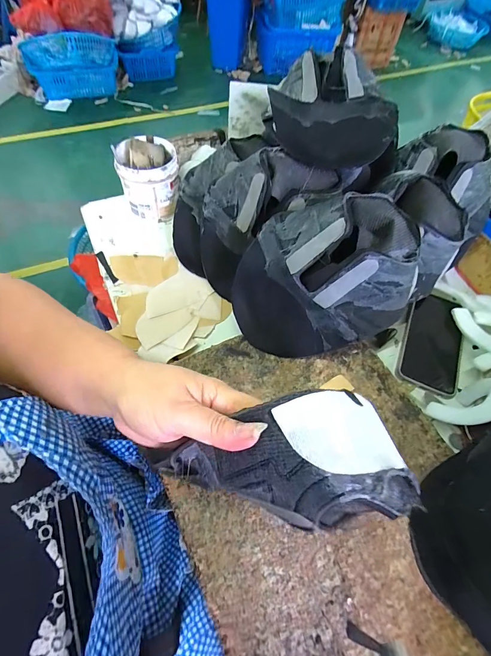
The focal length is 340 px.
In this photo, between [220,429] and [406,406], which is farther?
[406,406]

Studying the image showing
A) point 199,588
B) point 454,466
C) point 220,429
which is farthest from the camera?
point 199,588

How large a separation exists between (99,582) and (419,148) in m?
0.580

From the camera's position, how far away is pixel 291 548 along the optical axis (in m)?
0.314

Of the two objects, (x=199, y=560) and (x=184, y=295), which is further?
(x=184, y=295)

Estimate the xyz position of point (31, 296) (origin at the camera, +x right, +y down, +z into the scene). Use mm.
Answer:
(-193, -28, 303)

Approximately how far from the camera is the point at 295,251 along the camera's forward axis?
1.252 ft

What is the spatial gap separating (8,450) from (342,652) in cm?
30.4

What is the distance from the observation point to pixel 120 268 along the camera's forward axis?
1.675 feet

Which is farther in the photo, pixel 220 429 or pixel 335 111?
pixel 335 111

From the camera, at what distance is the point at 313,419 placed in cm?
20.7

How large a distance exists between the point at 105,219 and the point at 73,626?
0.544m

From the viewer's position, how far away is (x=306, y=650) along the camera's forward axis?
277mm

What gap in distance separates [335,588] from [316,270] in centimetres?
30.7

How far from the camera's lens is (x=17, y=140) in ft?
6.578

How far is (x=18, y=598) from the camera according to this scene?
16.4 centimetres

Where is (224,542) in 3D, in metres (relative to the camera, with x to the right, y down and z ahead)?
(-0.019, 0.200, 0.313)

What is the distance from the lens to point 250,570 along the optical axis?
0.303m

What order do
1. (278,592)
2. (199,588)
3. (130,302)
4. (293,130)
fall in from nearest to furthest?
(278,592) → (199,588) → (293,130) → (130,302)

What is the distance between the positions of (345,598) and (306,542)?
0.052 m

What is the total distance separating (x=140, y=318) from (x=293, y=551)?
327mm

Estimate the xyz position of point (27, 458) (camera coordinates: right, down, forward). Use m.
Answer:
(-0.131, 0.078, 0.201)

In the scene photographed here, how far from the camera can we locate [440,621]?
29.3 cm
